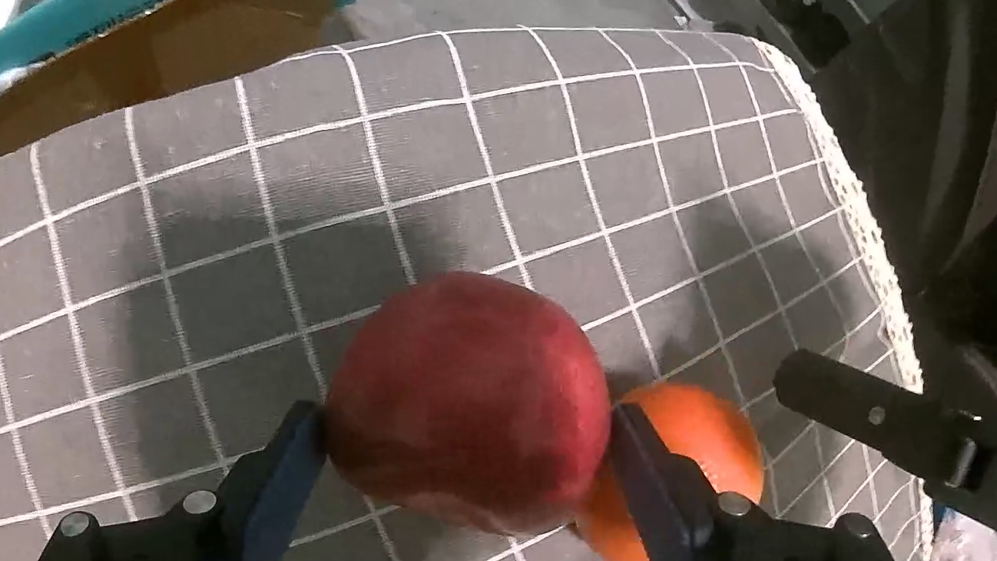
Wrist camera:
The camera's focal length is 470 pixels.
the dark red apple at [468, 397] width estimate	6.3 cm.
